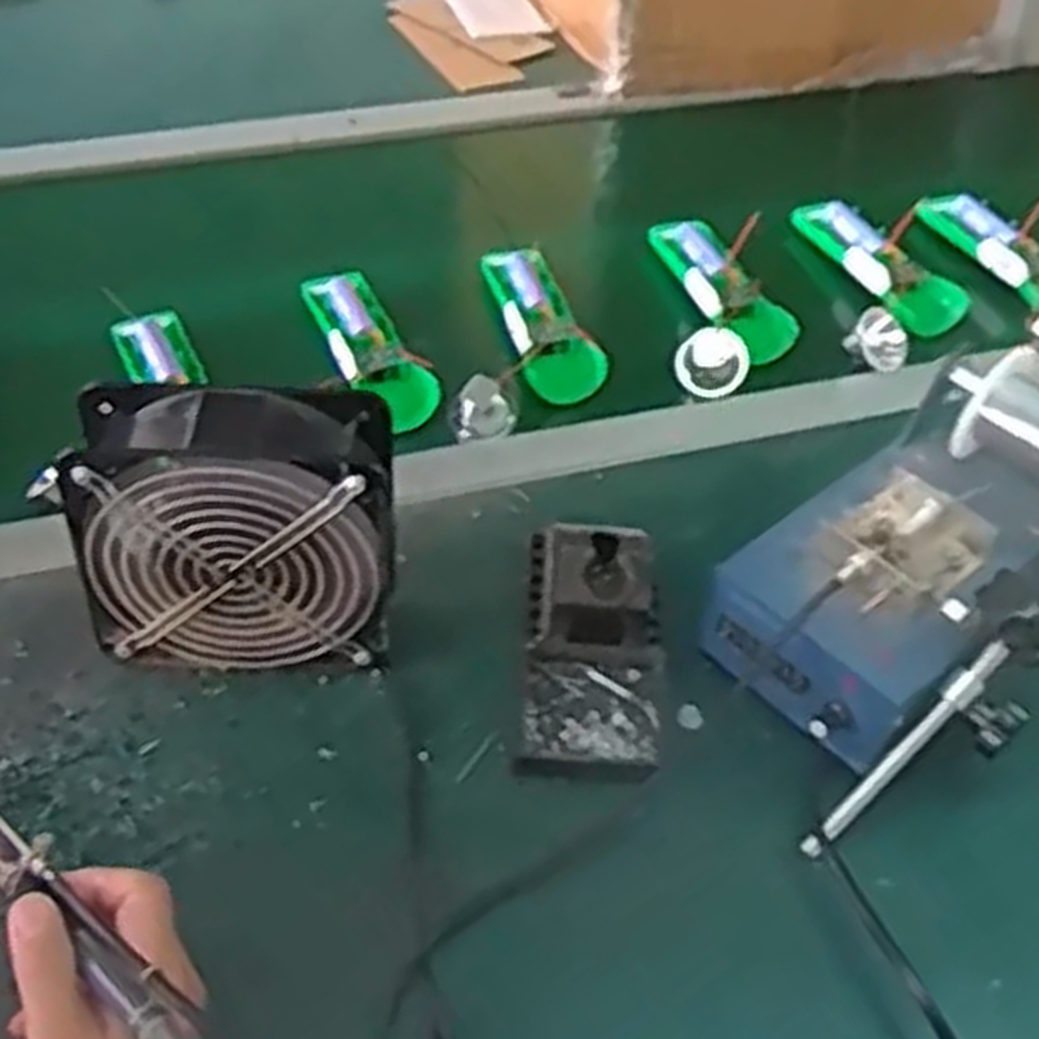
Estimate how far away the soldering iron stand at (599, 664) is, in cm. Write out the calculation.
Edges: (601, 526), (586, 775)
Physical span ≈ 12.8 cm
Span in pixels = √((601 − 586)² + (775 − 526)²) = 249 px
Focal length ≈ 1320 px
Depth = focal length × physical span ÷ span in pixels = 1320 × 12.8 ÷ 249 = 67.9 cm
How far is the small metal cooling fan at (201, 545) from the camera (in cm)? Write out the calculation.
Edges: (49, 484), (392, 484)
Physical span ≈ 16.8 cm
Span in pixels = 392 − 49 = 343 px
Depth = focal length × physical span ÷ span in pixels = 1320 × 16.8 ÷ 343 = 64.7 cm
